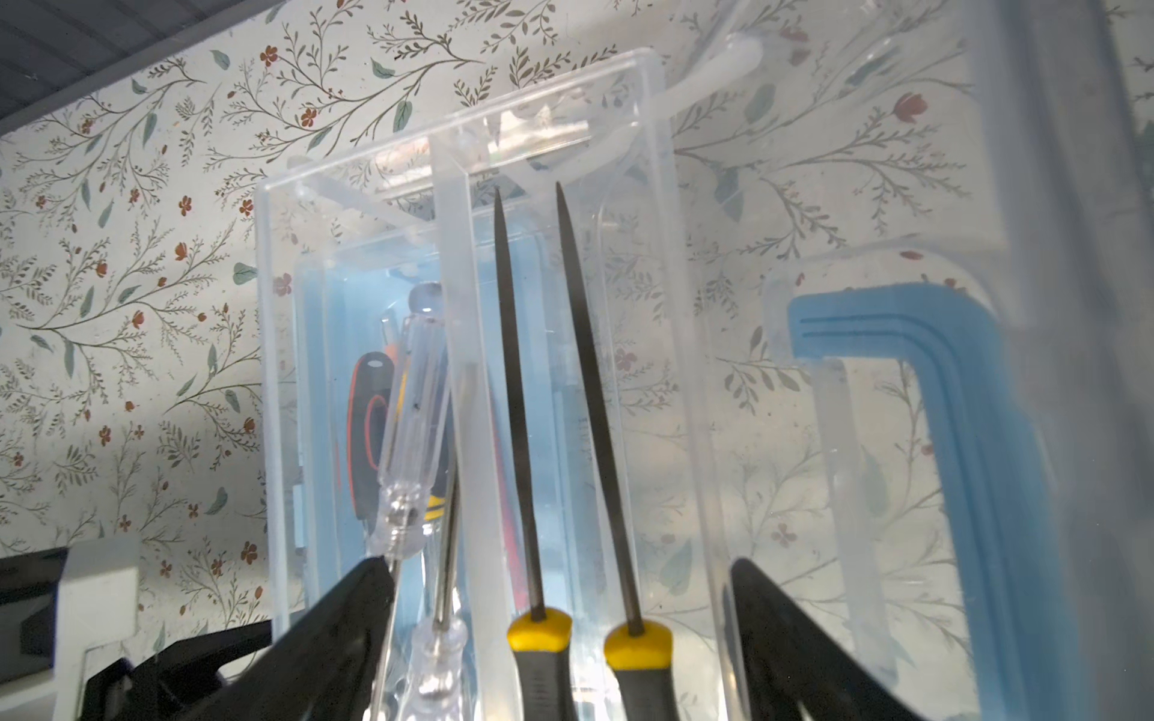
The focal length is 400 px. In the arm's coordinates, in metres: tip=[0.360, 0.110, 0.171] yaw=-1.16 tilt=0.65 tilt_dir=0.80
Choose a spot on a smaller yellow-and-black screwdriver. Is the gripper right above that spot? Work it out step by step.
Smaller yellow-and-black screwdriver: at (543, 677)
Where the gripper would land: (625, 473)
Offset right in the picture ≈ -0.007 m
Offset up in the picture ≈ -0.029 m
Picture right, in the arm's axes = (cos(yaw), sin(yaw)) = (cos(-1.16), sin(-1.16)) = (0.399, -0.917)
Picture up, in the arm's axes = (-sin(yaw), cos(yaw)) = (0.917, 0.399)
Move = offset right × picture right + offset up × picture up = -0.007 × (0.399, -0.917) + (-0.029) × (0.917, 0.399) = (-0.029, -0.005) m
Goal = tip + move = (0.360, 0.110) + (-0.029, -0.005) = (0.331, 0.105) m
Distance to move = √((-0.029)² + (-0.005)²) = 0.029 m
Lined up (within 0.02 m)? 0.029 ≥ 0.02, so no
